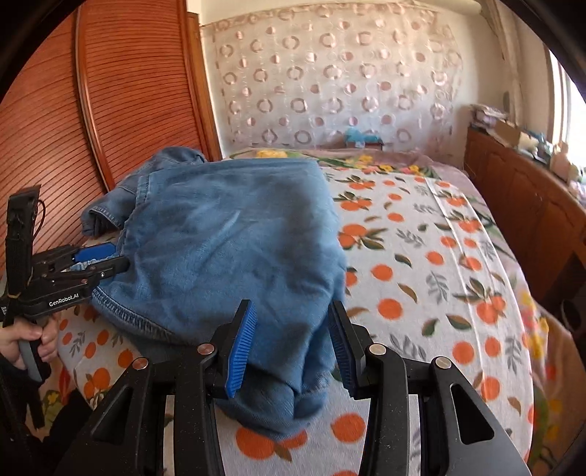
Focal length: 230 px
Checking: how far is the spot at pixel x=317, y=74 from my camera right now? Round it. 149 centimeters
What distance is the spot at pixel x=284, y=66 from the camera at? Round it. 150 centimeters
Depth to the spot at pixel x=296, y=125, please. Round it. 185 centimeters
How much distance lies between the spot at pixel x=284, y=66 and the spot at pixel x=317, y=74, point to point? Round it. 30 centimeters
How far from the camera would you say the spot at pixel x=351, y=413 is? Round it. 10 centimeters
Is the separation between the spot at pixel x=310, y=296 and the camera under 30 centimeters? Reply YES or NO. YES
